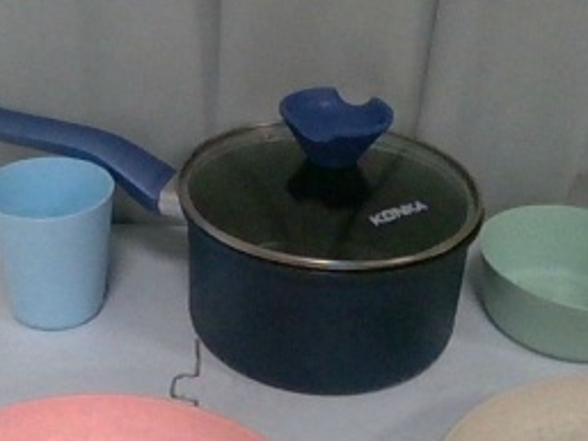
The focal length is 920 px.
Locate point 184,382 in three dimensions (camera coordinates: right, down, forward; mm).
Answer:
(-62, 91, 509)

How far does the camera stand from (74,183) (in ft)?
1.78

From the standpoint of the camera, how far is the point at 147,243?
0.62 metres

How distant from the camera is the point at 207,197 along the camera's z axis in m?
0.50

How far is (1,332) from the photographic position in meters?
0.53

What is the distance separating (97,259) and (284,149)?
0.13 meters

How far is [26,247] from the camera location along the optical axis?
1.621 ft

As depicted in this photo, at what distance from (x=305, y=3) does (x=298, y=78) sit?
0.05 meters

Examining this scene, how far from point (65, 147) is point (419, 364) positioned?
24.5cm

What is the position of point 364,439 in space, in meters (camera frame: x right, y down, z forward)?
(0.036, 0.115, 0.480)

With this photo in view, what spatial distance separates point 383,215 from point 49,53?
22.8cm

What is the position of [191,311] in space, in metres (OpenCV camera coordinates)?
(-0.063, 0.056, 0.552)

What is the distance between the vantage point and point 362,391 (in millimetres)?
508

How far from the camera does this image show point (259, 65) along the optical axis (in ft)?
1.84

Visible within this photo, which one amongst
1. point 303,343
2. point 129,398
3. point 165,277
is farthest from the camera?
point 165,277

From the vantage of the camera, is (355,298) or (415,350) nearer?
(355,298)

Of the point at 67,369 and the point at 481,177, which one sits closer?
the point at 67,369

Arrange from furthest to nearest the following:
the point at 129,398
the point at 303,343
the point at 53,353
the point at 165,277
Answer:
the point at 165,277 → the point at 53,353 → the point at 303,343 → the point at 129,398

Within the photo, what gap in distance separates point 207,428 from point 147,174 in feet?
0.57

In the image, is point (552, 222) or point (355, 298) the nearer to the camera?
point (355, 298)

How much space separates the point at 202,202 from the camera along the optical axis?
49.6cm

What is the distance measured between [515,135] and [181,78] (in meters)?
0.22

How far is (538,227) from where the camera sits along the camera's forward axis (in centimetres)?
61.9
